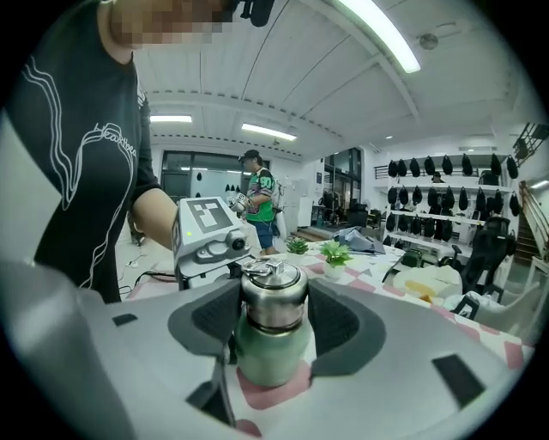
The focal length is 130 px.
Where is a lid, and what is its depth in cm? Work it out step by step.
Position in the image: (271, 274)
Edges: (245, 274), (299, 274)
Size in the image = 299 - 245 = 54 px
Actual size ≈ 4.1 cm
Distance from the camera = focal length * actual size / size in the image = 130 * 4.1 / 54 = 9.9 cm
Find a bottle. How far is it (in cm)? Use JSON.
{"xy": [273, 330], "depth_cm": 8.1}
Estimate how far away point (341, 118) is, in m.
2.090
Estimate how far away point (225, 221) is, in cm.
16.8
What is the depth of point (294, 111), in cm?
210.8
